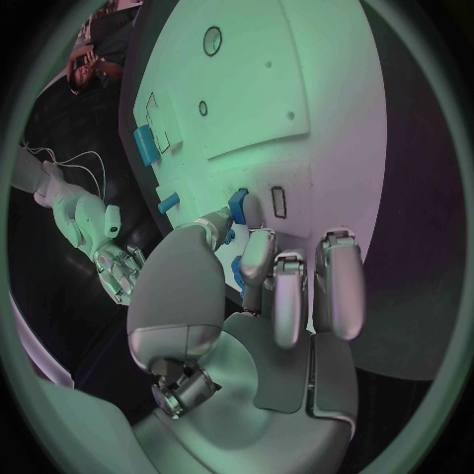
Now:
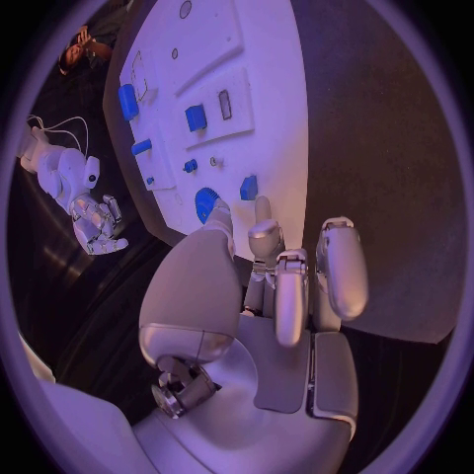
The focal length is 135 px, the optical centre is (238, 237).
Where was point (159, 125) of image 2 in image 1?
[187, 182]
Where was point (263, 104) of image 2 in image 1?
[325, 214]
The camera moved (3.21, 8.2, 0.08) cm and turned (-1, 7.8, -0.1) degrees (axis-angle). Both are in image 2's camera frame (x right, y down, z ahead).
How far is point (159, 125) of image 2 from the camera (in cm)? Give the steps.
Same point in image 1: (187, 182)
Lens distortion: too large to triangulate
Depth ≈ 17.7 cm
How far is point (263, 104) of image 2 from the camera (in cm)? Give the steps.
Same point in image 1: (325, 214)
Lens distortion: too large to triangulate
Depth ≈ 9.9 cm
